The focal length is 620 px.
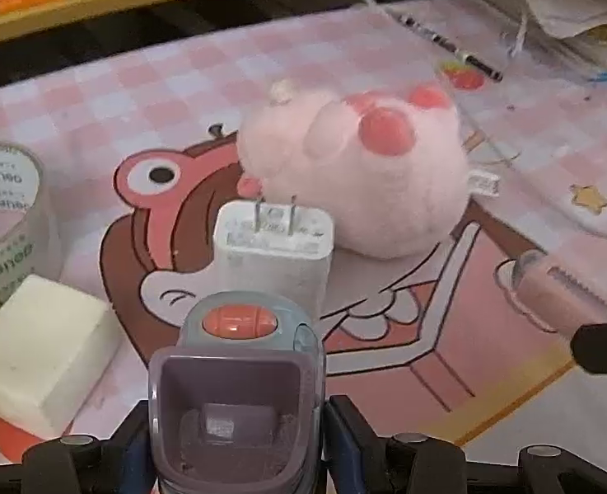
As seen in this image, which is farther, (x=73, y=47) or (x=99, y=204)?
(x=73, y=47)

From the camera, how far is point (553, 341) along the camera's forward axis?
267 mm

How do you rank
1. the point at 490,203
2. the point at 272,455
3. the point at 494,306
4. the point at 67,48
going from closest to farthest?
the point at 272,455 → the point at 494,306 → the point at 490,203 → the point at 67,48

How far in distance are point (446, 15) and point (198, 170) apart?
0.30 m

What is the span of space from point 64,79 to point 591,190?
35.1cm

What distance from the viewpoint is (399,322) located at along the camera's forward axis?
0.877 feet

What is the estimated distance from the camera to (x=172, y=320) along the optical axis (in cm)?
25.8

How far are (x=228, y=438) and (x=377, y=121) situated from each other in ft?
0.48

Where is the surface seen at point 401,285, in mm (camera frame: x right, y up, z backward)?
(46, -18, -283)

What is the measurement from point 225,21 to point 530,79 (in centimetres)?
31.5

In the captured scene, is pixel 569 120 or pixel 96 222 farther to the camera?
pixel 569 120

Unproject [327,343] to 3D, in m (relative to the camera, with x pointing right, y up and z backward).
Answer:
(0.010, -0.040, -0.257)

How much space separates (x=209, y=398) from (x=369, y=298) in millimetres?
157

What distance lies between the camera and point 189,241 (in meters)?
0.29

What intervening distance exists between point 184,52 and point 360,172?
237 millimetres

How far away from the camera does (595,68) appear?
44.6cm

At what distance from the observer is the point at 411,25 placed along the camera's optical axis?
1.565 feet

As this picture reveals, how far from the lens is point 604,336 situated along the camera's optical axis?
7.66 inches

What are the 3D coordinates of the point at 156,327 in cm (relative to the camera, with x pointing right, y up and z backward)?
(-6.2, -3.4, -25.4)

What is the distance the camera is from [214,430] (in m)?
0.13

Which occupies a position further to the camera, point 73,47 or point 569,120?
point 73,47

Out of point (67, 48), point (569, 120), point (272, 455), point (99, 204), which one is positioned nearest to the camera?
point (272, 455)

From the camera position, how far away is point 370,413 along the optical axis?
0.770 feet
